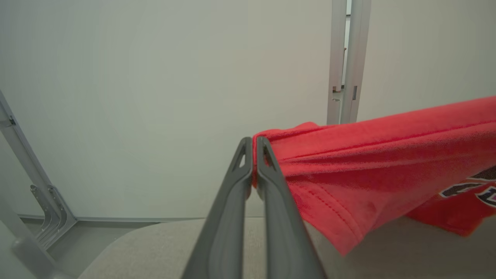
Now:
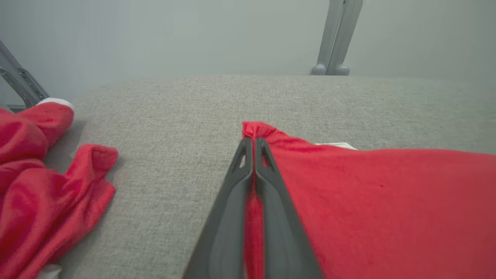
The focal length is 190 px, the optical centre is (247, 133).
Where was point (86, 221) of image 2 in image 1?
out of view
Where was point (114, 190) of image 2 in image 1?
out of view
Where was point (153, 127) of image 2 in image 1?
out of view
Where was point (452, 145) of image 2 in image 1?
out of view
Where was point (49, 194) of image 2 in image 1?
out of view
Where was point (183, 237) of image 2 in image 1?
out of view
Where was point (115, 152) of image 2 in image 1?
out of view
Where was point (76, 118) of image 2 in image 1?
out of view
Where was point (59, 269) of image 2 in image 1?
out of view
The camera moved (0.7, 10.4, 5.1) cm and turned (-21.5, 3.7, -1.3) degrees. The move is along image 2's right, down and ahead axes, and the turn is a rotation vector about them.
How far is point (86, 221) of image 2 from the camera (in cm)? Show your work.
Match in image 1: out of view, so can't triangulate
Depth by eye ≈ 10.4 cm
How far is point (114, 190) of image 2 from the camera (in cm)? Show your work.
Match in image 1: out of view, so can't triangulate
Depth by eye ≈ 12.9 cm
